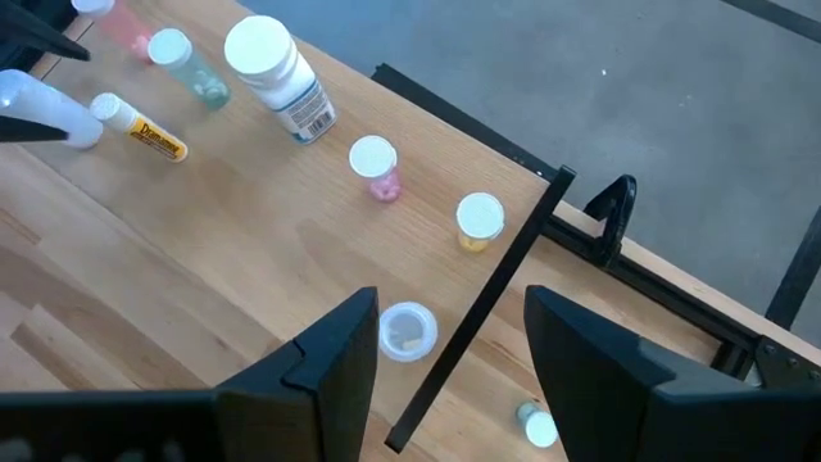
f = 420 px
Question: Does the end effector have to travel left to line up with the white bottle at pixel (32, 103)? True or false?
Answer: True

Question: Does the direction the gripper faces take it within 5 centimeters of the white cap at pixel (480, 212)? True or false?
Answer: True

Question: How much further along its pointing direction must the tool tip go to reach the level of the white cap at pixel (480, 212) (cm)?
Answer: About 12.8 centimeters, forward only.

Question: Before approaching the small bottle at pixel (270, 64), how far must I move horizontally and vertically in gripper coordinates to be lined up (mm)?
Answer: Move 97 millimeters left and 62 millimeters up.

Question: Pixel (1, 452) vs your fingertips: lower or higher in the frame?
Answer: In the frame, pixel (1, 452) appears lower than the fingertips.

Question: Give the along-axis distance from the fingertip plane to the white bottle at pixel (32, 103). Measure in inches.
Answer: Approximately 7.6 inches.

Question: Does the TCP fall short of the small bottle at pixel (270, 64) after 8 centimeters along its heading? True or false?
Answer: True

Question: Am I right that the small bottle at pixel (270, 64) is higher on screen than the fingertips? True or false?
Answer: True.

